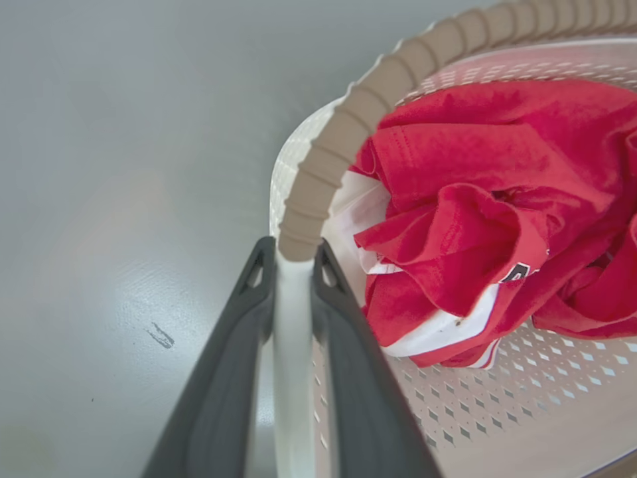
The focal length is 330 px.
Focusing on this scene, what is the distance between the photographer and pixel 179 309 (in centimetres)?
23.9

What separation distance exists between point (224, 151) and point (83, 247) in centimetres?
11.6

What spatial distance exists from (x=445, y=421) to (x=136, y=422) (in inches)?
9.31

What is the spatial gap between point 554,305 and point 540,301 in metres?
0.010

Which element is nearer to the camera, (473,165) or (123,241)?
(473,165)

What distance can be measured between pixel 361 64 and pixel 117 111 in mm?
164

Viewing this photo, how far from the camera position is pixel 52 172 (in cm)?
18.0

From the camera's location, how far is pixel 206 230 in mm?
226

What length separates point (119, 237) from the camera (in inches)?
8.15

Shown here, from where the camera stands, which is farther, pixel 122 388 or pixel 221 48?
pixel 122 388

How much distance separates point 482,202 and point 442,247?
0.027m

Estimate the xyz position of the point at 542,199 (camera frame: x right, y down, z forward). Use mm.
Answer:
(114, -20, 177)

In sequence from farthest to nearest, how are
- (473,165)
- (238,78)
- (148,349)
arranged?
1. (148,349)
2. (238,78)
3. (473,165)

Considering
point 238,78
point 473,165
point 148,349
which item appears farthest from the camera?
point 148,349

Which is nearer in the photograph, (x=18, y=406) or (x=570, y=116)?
(x=570, y=116)

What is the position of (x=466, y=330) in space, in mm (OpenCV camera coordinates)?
(84, 53, 198)

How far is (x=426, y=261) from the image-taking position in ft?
0.554

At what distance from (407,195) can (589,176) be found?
0.310 feet

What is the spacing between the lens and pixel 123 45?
0.568 feet

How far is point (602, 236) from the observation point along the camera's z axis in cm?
19.2

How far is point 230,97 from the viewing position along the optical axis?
0.668ft

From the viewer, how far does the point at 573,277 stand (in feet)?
0.664

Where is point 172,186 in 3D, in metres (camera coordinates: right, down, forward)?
(-0.098, -0.036, 0.209)
